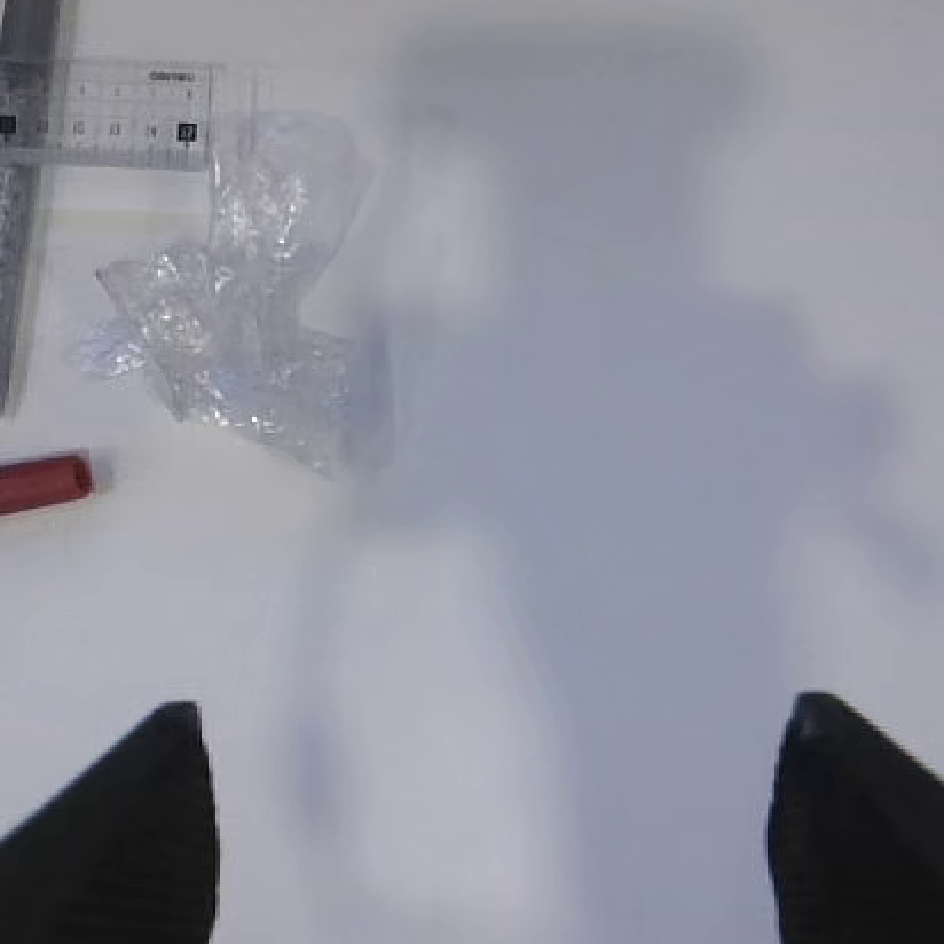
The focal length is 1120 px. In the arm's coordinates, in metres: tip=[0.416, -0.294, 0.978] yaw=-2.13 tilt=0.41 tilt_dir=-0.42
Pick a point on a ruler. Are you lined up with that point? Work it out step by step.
Ruler: at (124, 113)
Spot straight below the gripper: (518, 565)
Offset right in the picture ≈ -0.113 m
Offset up in the picture ≈ 0.129 m
Picture right, in the arm's axes = (cos(yaw), sin(yaw)) = (cos(-2.13), sin(-2.13)) = (-0.531, -0.848)
Picture up, in the arm's axes = (-sin(yaw), cos(yaw)) = (0.848, -0.531)
Move = offset right × picture right + offset up × picture up = -0.113 × (-0.531, -0.848) + 0.129 × (0.848, -0.531) = (0.169, 0.027) m
Target = tip + move = (0.416, -0.294) + (0.169, 0.027) = (0.585, -0.267) m
Distance to move = √(0.169² + 0.027²) = 0.171 m
Lined up (within 0.02 m)? 0.171 ≥ 0.02, so no
